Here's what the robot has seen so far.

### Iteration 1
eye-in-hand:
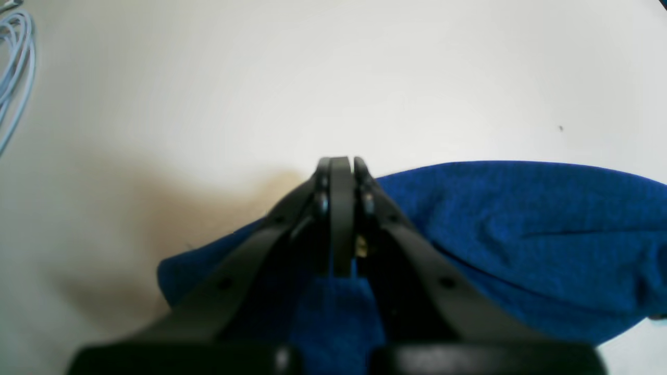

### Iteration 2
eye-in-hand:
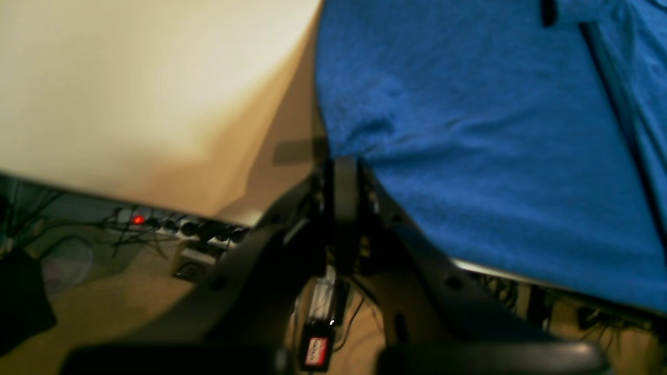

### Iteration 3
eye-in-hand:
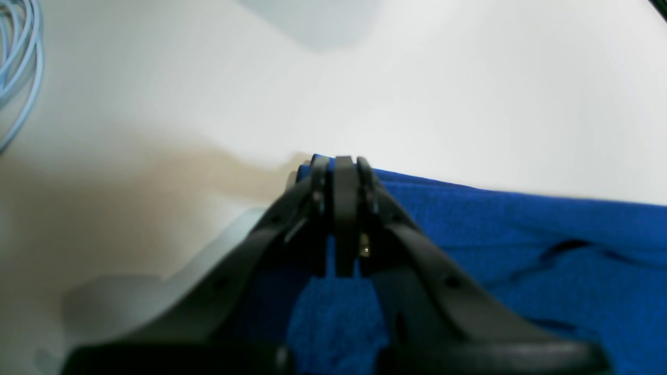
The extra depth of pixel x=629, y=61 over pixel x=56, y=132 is 7.6 centimetres.
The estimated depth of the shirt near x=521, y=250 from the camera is 20.1 centimetres.
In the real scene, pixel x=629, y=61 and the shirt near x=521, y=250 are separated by 21.8 centimetres, point to point.
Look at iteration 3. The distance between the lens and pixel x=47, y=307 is 16.2 centimetres.
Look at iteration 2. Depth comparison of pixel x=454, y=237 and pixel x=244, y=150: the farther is pixel x=454, y=237.
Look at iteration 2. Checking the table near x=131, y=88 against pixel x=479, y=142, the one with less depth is the table near x=131, y=88.
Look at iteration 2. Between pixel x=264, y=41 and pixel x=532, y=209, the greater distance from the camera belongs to pixel x=532, y=209.
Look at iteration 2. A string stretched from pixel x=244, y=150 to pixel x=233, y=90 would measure 3.2 centimetres.
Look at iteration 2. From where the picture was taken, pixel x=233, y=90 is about 15.1 centimetres away.
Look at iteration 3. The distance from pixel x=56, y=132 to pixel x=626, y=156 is 42.9 centimetres.
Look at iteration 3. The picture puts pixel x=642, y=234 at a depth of 20.6 centimetres.
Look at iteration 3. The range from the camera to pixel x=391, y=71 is 21.7 centimetres.
